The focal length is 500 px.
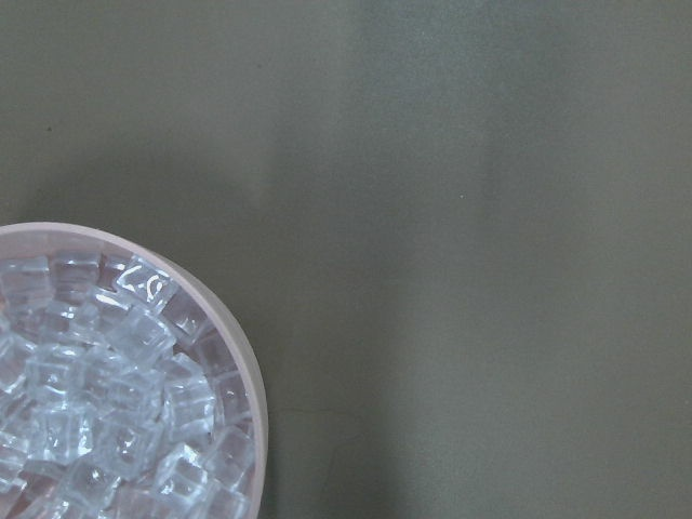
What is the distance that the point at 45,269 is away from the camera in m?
0.262

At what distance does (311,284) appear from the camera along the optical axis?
30.7 centimetres

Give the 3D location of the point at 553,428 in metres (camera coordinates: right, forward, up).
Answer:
(0.121, 0.294, -0.101)

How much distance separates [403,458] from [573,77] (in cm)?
24.7

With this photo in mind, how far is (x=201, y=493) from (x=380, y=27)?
277 mm

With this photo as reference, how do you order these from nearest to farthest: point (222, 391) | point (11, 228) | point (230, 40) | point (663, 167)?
point (11, 228) < point (222, 391) < point (663, 167) < point (230, 40)

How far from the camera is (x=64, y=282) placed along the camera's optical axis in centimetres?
26.4

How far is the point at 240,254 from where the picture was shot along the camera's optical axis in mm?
311

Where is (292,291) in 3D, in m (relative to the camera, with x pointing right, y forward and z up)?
(-0.034, 0.309, -0.021)

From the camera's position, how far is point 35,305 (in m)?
0.265

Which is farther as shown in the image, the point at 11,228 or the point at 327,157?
the point at 327,157

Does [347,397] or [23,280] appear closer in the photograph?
[23,280]

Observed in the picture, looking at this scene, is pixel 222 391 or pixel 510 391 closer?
pixel 222 391

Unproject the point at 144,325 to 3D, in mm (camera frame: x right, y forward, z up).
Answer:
(-103, 254, -35)

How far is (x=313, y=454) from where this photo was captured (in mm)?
309

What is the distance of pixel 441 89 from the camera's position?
0.297 m

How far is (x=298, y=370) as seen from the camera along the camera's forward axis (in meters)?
0.309

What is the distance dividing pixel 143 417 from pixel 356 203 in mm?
166

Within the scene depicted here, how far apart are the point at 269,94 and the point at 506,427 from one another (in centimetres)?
24.7

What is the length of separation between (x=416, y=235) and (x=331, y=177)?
0.205ft

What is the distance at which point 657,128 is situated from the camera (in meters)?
0.285

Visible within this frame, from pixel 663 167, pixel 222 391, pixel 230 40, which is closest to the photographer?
pixel 222 391

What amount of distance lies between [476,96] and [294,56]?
0.368ft
